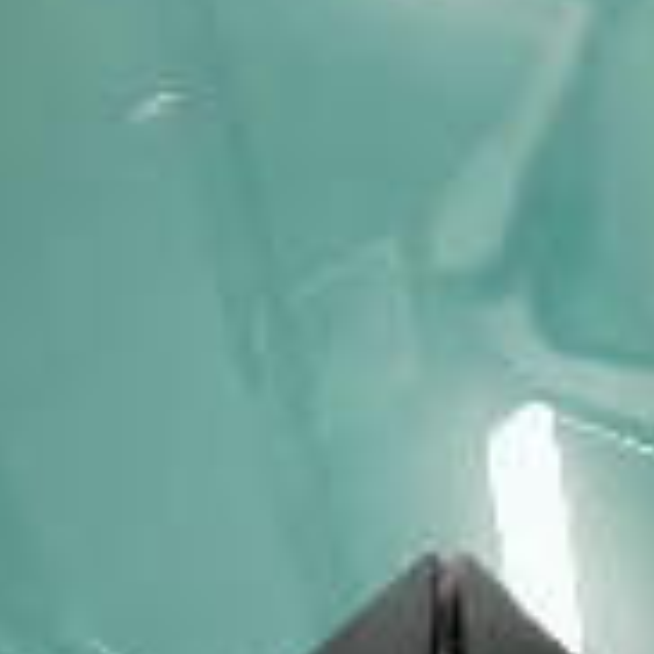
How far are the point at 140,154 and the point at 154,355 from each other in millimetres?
42

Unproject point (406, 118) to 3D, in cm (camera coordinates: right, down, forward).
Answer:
(1.7, -4.5, 37.2)

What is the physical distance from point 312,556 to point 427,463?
3.8 cm

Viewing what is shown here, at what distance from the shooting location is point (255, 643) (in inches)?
15.37

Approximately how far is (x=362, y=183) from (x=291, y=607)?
0.099 metres

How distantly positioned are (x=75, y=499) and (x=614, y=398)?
16.7cm

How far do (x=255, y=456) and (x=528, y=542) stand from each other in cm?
10.7

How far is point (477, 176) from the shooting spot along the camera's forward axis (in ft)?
1.285

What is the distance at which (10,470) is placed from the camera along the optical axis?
33.4 centimetres

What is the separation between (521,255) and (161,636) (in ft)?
0.401

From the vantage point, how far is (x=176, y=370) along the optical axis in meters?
0.352

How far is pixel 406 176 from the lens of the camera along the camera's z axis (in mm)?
377

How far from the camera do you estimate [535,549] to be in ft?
1.489

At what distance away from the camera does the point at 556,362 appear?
433 mm

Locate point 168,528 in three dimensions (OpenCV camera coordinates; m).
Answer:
(-0.033, 0.042, 0.364)

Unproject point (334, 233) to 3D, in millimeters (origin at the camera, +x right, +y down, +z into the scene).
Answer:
(2, -20, 369)

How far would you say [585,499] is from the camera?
18.16 inches

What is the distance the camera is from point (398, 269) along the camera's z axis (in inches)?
15.13
